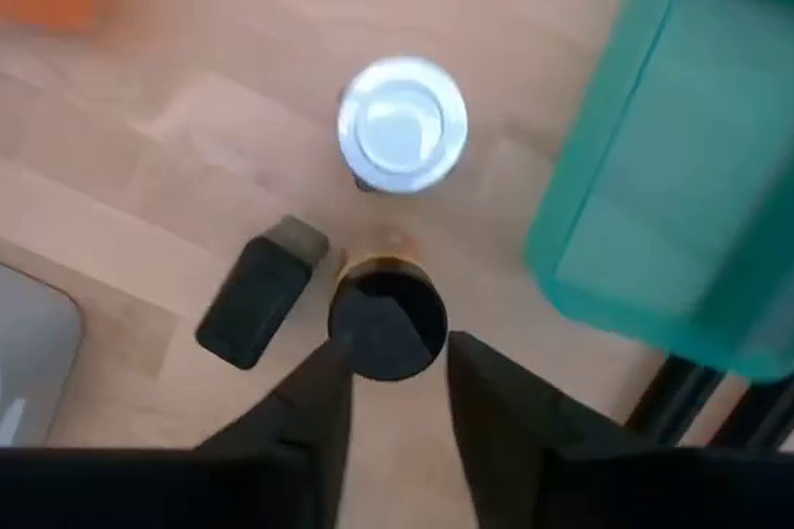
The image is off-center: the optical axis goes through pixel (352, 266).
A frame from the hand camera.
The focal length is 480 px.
Give the coordinates of the white-lidded jar relative to where the fingertips meet when the gripper is closed, in centimetres, camera axes x right, y down, z forward. (0.6, -7.0, 4.9)
